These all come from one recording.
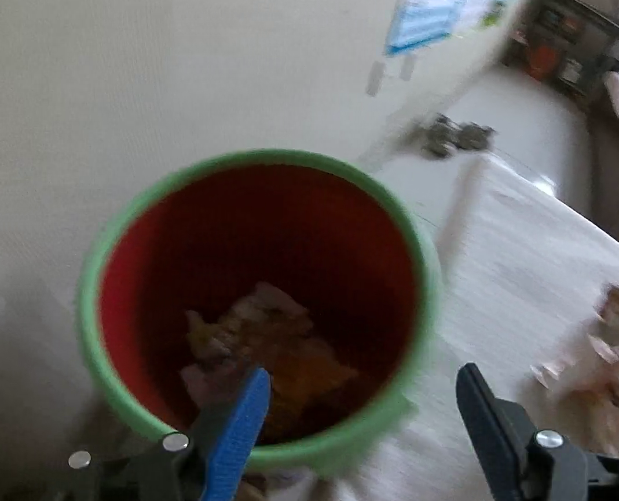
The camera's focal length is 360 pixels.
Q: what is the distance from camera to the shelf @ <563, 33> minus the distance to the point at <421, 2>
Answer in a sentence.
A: The range offset of the shelf @ <563, 33> beyond the point at <421, 2> is 1.09 metres.
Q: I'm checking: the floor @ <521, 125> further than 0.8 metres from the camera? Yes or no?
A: yes
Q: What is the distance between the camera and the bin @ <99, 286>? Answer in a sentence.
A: The camera depth at the bin @ <99, 286> is 0.21 metres.
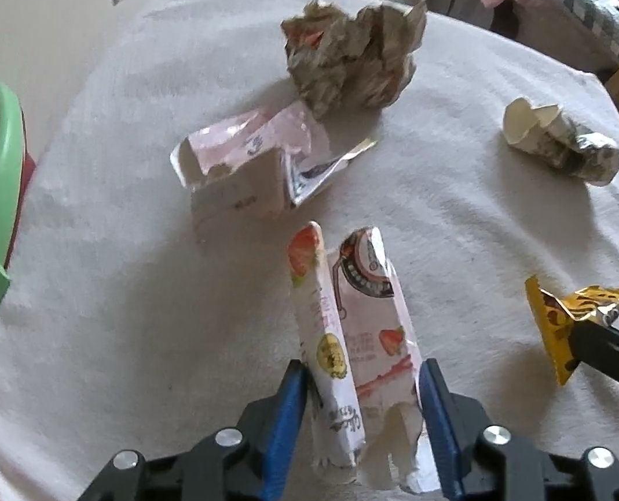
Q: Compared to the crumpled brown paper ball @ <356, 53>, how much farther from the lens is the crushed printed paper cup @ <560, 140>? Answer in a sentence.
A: The depth offset of the crushed printed paper cup @ <560, 140> relative to the crumpled brown paper ball @ <356, 53> is 0.03 metres.
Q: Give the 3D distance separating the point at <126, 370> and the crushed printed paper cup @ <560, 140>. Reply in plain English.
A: Straight-line distance, the point at <126, 370> to the crushed printed paper cup @ <560, 140>: 0.29 metres.
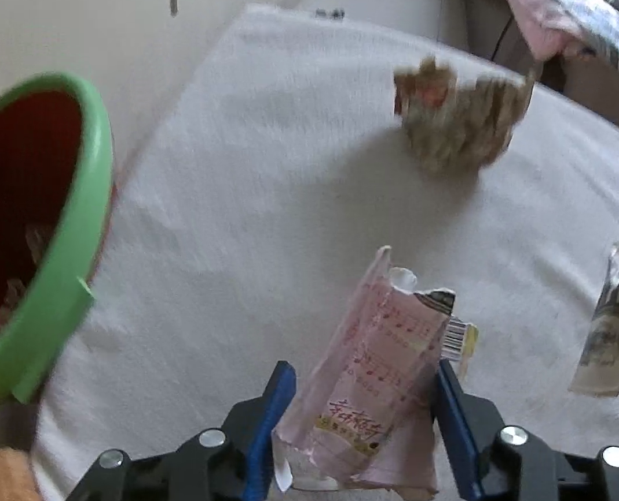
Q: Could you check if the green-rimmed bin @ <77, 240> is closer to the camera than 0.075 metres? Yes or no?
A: no
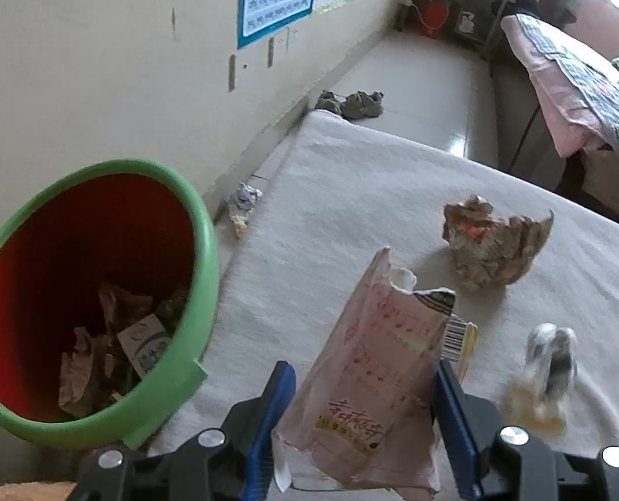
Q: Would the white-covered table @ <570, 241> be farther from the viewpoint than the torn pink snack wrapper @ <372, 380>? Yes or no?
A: yes
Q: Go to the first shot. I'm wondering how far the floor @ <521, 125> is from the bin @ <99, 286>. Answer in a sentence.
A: The direct distance between the bin @ <99, 286> and the floor @ <521, 125> works out to 1.73 metres.
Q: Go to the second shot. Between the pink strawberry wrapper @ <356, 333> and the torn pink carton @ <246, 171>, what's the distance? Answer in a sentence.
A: The direct distance between the pink strawberry wrapper @ <356, 333> and the torn pink carton @ <246, 171> works out to 0.07 metres.
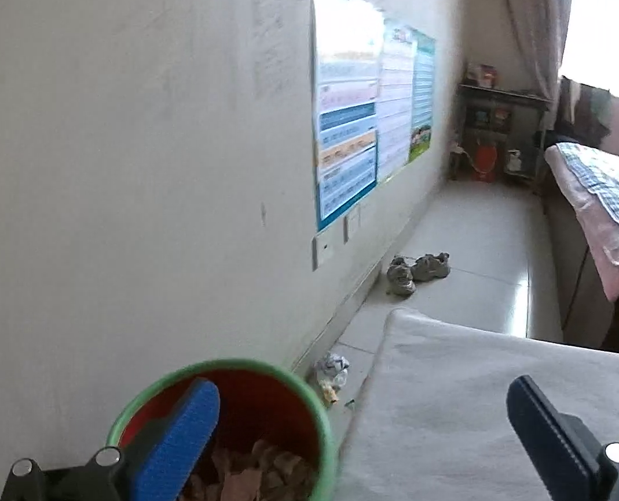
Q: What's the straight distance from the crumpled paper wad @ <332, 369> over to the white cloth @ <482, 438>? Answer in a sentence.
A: The vector from the crumpled paper wad @ <332, 369> to the white cloth @ <482, 438> has a length of 0.67 metres.
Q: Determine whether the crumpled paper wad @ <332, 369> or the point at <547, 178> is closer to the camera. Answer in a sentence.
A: From the camera's viewpoint, the closer of the crumpled paper wad @ <332, 369> and the point at <547, 178> is the crumpled paper wad @ <332, 369>.
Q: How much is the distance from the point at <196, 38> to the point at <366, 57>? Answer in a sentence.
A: In the real scene, the point at <196, 38> and the point at <366, 57> are separated by 0.61 metres, point to point.
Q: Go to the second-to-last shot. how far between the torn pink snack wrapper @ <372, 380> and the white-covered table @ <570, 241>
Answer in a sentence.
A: The torn pink snack wrapper @ <372, 380> and the white-covered table @ <570, 241> sit about 0.37 metres from each other.
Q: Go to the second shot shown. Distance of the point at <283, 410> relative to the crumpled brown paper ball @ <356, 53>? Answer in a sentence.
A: Measured point to point, the crumpled brown paper ball @ <356, 53> and the point at <283, 410> are 0.17 metres apart.
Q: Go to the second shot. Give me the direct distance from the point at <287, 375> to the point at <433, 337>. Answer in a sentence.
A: A straight line from the point at <287, 375> to the point at <433, 337> would be 0.09 metres long.
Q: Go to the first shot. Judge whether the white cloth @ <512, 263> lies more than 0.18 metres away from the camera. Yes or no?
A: yes
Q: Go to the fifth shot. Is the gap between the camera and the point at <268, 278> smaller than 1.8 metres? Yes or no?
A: yes
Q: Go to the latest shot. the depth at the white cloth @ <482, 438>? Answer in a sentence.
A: The estimated depth of the white cloth @ <482, 438> from the camera is 0.30 metres.
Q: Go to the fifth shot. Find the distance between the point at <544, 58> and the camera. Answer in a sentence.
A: The camera is separated from the point at <544, 58> by 1.96 metres.
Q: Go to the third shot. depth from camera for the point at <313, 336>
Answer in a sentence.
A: The distance from the camera to the point at <313, 336> is 0.16 metres.
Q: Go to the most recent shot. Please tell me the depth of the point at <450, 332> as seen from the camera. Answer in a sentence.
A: By my estimate, the point at <450, 332> is 0.45 metres from the camera.
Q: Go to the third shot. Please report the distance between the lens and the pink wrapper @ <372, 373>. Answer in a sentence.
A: Along the camera's viewing axis, the pink wrapper @ <372, 373> is 0.09 metres out.
